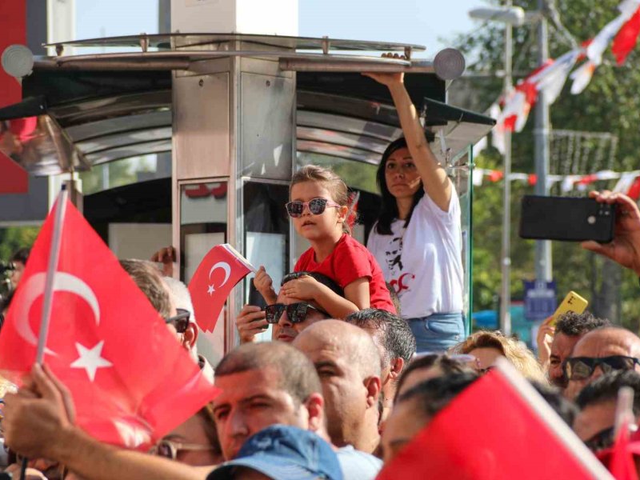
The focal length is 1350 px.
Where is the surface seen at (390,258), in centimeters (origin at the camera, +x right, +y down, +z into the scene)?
(37, 10, 717)

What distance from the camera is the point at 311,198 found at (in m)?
6.29

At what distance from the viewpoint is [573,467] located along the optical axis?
2.56 m

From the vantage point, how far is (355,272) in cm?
611

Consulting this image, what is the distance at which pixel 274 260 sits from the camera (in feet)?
24.5

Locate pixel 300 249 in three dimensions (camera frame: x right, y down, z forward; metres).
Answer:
(-0.12, 0.05, 7.97)

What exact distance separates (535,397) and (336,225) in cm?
385

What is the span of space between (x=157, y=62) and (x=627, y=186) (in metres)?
18.1

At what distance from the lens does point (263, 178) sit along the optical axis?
7.37 metres

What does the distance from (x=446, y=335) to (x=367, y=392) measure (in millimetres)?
2443

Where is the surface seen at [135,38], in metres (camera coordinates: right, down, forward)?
(-0.97, -1.05, 7.08)

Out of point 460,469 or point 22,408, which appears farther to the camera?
point 22,408

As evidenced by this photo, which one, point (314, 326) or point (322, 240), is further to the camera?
point (322, 240)

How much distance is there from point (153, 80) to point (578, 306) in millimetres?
2759

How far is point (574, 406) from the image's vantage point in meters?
3.55

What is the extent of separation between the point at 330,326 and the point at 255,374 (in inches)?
39.7

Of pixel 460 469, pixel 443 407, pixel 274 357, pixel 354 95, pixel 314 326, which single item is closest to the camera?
pixel 460 469

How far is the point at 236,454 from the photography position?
3.58m

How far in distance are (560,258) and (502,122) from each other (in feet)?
79.9

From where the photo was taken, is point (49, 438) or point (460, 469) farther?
point (49, 438)

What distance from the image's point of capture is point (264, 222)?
24.3 feet

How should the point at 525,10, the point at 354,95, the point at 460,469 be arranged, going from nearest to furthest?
the point at 460,469, the point at 354,95, the point at 525,10

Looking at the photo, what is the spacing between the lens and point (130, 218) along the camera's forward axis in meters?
9.63
